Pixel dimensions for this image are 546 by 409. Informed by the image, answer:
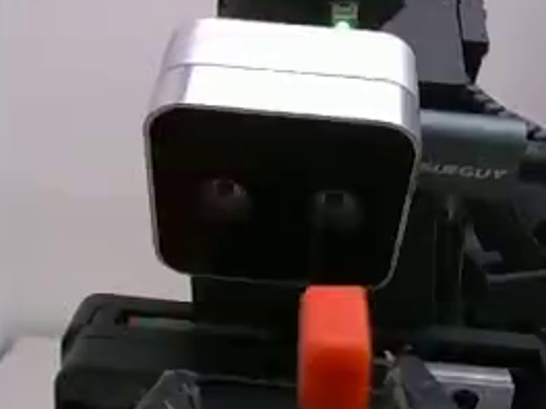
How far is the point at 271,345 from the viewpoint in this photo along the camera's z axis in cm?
16.3

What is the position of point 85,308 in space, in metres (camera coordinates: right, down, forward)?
(-0.039, 0.021, 0.172)

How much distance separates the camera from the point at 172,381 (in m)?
0.089

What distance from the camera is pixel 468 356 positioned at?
0.170 m

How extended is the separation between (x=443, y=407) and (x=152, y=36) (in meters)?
0.853

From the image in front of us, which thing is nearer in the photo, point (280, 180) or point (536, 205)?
point (280, 180)

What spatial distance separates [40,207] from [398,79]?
3.016 ft

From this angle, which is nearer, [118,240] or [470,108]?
[470,108]

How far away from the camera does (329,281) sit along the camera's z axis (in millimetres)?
143

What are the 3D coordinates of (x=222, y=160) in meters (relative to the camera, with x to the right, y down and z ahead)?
(-0.008, -0.007, 0.125)

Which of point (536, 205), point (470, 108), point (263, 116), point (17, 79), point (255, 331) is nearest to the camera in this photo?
point (263, 116)

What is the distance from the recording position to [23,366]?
3.313 feet

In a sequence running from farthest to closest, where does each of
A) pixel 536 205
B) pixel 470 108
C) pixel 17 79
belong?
1. pixel 17 79
2. pixel 536 205
3. pixel 470 108

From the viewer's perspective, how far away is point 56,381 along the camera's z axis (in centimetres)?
15.5

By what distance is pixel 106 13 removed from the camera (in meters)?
0.890

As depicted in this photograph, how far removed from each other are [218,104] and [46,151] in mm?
884

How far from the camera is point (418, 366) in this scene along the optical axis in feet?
0.300

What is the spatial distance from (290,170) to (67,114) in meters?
0.856

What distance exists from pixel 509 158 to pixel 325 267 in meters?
0.037

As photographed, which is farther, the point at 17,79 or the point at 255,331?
the point at 17,79

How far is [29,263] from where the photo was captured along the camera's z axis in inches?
40.32

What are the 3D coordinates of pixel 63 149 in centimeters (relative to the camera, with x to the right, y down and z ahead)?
(-24.8, -6.6, 95.8)
